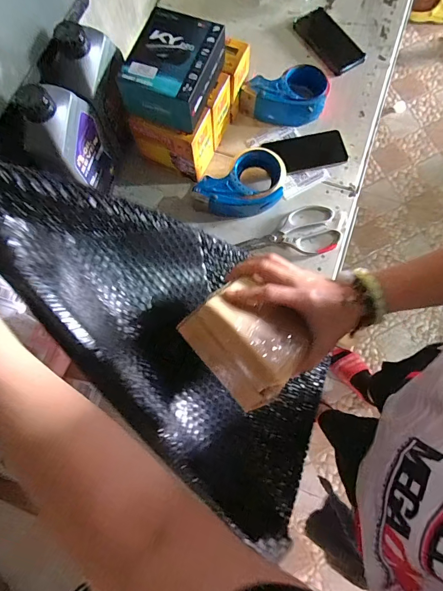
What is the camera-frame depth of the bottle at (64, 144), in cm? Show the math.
Edge pixels: (22, 86), (109, 191)
Real size parallel to the image plane ≈ 21.0 cm
Size in the image = sqrt((109 - 22)^2 + (191 - 86)^2) = 136 px
Focal length ≈ 340 px
Depth = focal length * real size / size in the image = 340 * 21.0 / 136 = 52.5 cm
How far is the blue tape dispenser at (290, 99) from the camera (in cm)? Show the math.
Edge pixels: (241, 109), (329, 86)
Real size parallel to the image plane ≈ 17.6 cm
Size in the image = sqrt((329 - 241)^2 + (109 - 86)^2) = 91 px
Depth = focal length * real size / size in the image = 340 * 17.6 / 91 = 65.8 cm
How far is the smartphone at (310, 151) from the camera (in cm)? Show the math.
Edge pixels: (261, 146), (339, 133)
Real size parallel to the image plane ≈ 15.3 cm
Size in the image = sqrt((339 - 261)^2 + (146 - 133)^2) = 79 px
Depth = focal length * real size / size in the image = 340 * 15.3 / 79 = 65.8 cm
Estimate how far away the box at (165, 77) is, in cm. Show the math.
Edge pixels: (196, 17), (149, 122)
Real size parallel to the image plane ≈ 17.7 cm
Size in the image = sqrt((196 - 149)^2 + (122 - 17)^2) = 115 px
Depth = focal length * real size / size in the image = 340 * 17.7 / 115 = 52.3 cm
